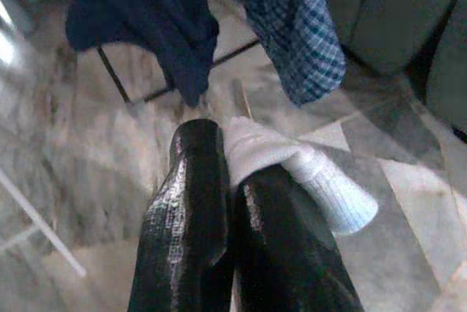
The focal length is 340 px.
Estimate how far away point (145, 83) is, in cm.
106.1
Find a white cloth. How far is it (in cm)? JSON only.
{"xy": [299, 171], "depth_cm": 6.7}
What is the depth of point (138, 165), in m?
0.919
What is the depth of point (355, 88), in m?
0.952
